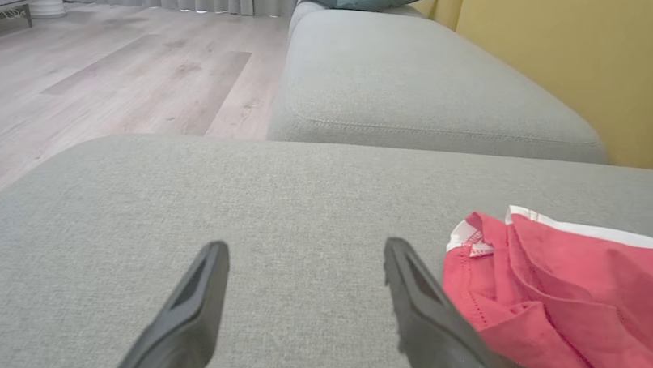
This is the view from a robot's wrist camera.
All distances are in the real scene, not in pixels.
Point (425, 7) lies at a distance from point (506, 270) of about 186.2 cm.
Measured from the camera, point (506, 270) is 21.3 cm away.
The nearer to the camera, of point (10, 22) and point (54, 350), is point (54, 350).
